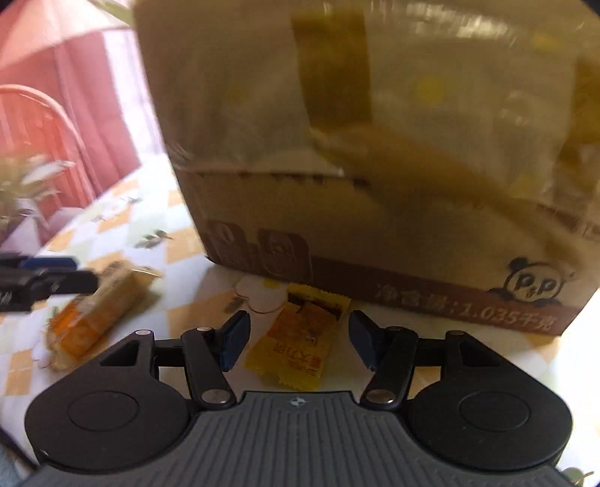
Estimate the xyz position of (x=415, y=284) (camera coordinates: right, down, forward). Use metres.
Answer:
(0.070, 0.022, 0.154)

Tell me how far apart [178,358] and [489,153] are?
13.9cm

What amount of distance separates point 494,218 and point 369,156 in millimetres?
65

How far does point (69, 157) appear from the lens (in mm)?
351

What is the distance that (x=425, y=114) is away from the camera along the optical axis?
91 millimetres

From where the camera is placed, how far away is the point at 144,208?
1.106 feet

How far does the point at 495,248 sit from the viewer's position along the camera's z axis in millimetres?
115

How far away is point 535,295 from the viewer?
4.68 inches

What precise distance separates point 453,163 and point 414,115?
26mm

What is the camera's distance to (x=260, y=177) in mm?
147

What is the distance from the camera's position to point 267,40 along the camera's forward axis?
0.307 feet

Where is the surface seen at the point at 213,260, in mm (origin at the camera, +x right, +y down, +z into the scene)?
(-71, 11, 229)

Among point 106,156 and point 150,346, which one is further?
point 106,156

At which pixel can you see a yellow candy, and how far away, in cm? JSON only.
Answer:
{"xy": [296, 346], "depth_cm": 16.2}

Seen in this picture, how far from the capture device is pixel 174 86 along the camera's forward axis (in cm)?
12.7

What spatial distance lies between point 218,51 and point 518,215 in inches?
6.22

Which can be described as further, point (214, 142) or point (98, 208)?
point (98, 208)

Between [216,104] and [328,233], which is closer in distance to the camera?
[216,104]
